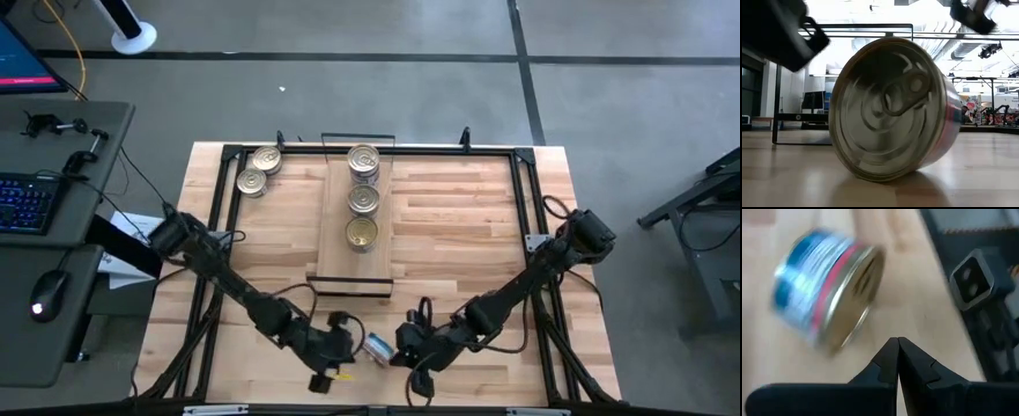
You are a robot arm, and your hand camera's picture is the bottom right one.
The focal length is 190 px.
[request] Is pixel (x=817, y=304) less than 16 centimeters out from the lens?
[reply] Yes.
[request] Does pixel (x=851, y=361) lie farther from the camera than the tin located at (x=829, y=289)?
[reply] Yes.
[request] Of pixel (x=967, y=340) and pixel (x=921, y=368), which sits deeper in the scene?
[reply] Between pixel (x=967, y=340) and pixel (x=921, y=368), the more distant from the lens is pixel (x=967, y=340).
[request] How far back from the lens is pixel (x=954, y=292)?
[reply] In this image, the depth of pixel (x=954, y=292) is roughly 19.9 centimeters.
[request] Can you estimate how far pixel (x=851, y=361) is from the tin located at (x=829, y=289)?
[reply] The direct distance between the tin located at (x=829, y=289) and pixel (x=851, y=361) works out to 8.5 centimeters.
[request] Need depth of pixel (x=864, y=284) from the camera.
[reply] The depth of pixel (x=864, y=284) is 12.7 centimeters.
[request] how far is it pixel (x=864, y=284) to pixel (x=967, y=340)
[reply] Pixel (x=864, y=284) and pixel (x=967, y=340) sit about 12.8 centimeters from each other.
